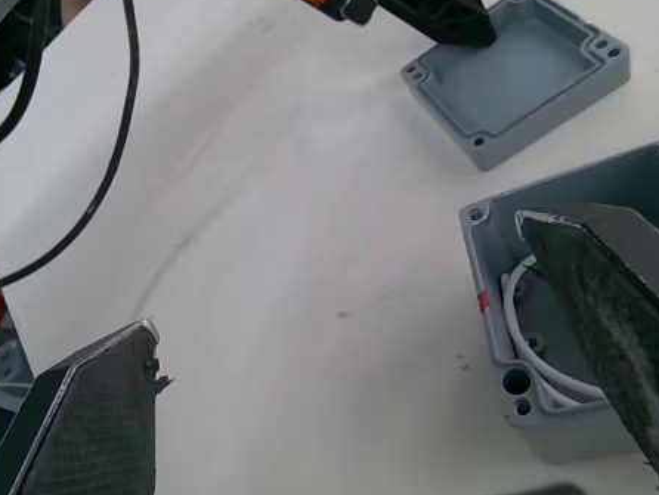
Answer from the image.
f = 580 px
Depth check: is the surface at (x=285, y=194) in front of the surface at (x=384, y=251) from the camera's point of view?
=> No
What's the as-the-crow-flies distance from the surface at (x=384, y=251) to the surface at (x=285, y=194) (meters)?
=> Roughly 0.06 meters.
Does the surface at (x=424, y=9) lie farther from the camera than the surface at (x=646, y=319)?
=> Yes
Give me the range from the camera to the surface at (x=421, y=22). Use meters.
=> About 0.28 meters.
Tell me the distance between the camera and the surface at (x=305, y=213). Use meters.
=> It's roughly 0.27 meters from the lens.
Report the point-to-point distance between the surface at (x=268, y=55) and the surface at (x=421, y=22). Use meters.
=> My estimate is 0.12 meters.
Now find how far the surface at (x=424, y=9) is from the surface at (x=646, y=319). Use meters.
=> 0.23 meters or so.
